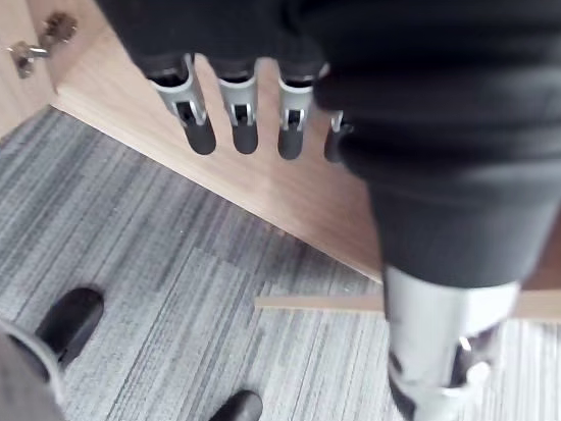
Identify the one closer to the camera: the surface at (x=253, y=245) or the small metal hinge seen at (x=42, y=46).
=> The small metal hinge seen at (x=42, y=46).
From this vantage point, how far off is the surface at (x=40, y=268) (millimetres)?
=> Around 476 mm.
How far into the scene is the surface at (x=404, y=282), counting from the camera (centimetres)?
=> Around 8 cm.
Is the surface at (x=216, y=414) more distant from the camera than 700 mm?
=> No.
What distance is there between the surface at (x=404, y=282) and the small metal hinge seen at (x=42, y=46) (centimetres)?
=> Around 50 cm.
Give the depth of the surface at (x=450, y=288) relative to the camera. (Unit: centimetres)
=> Around 7 cm.
